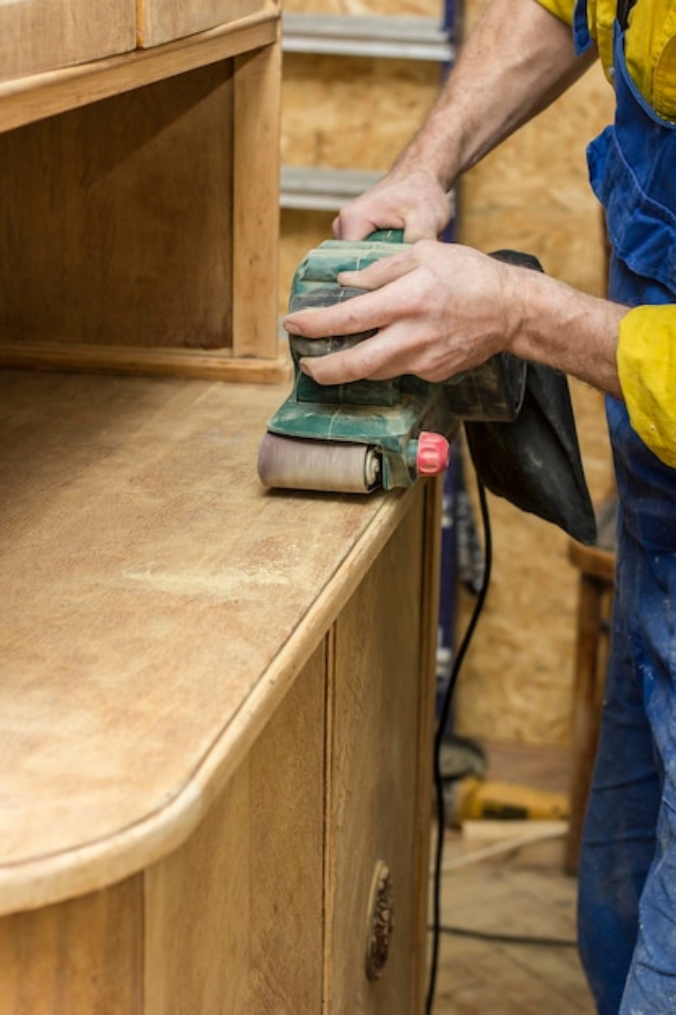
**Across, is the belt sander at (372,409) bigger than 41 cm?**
no

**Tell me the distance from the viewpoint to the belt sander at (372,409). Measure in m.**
1.782 m

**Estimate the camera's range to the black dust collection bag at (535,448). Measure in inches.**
78.8 in

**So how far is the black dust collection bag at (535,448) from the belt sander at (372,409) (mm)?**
268 mm

